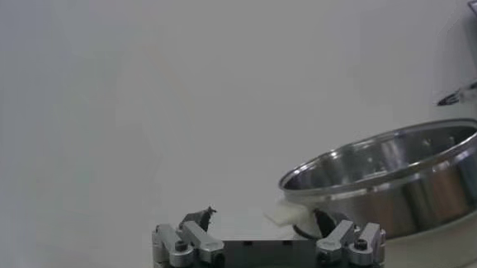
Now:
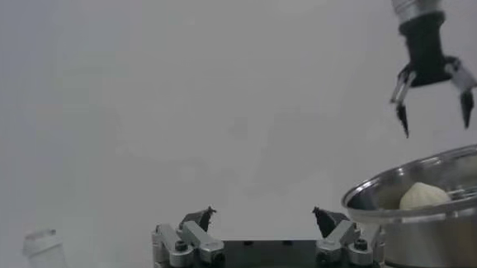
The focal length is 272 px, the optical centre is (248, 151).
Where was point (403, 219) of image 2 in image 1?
[333, 196]
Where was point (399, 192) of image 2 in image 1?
[332, 173]
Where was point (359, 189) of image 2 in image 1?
[296, 172]
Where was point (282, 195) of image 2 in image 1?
[226, 180]
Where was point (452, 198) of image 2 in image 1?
[376, 178]
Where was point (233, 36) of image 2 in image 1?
[174, 15]
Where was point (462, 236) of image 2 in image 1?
[379, 208]
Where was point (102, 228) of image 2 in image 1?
[23, 223]
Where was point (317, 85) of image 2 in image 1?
[260, 71]
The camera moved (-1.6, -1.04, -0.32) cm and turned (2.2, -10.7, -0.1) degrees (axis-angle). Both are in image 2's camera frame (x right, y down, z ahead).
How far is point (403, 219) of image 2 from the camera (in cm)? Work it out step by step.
In image 1: (333, 196)
Lens distortion: small
Corrected for the turn = (333, 196) rotated by (-2.2, 10.7, 0.1) degrees = (394, 211)
Disparity in x = 394 - 403 = -9 px, too small to triangulate
Depth ≈ 30.8 cm
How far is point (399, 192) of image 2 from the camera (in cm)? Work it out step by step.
In image 1: (332, 173)
Lens distortion: small
Corrected for the turn = (332, 173) rotated by (-2.2, 10.7, 0.1) degrees = (392, 186)
Disparity in x = 392 - 399 = -7 px, too small to triangulate
Depth ≈ 50.8 cm
